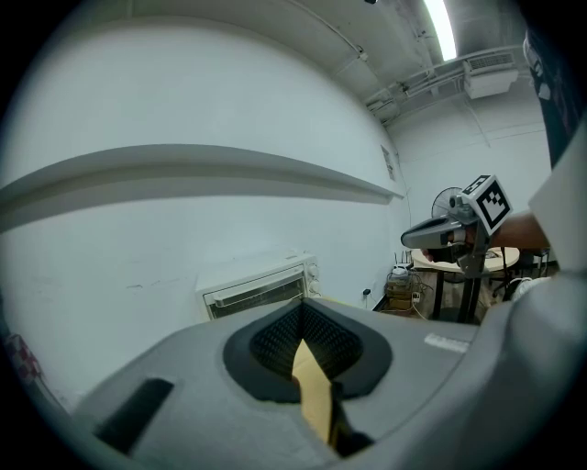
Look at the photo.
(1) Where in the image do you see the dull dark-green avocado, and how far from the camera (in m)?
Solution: dull dark-green avocado not visible
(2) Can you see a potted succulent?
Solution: nope
(3) depth of the point at (326,195)
Solution: 1.016 m
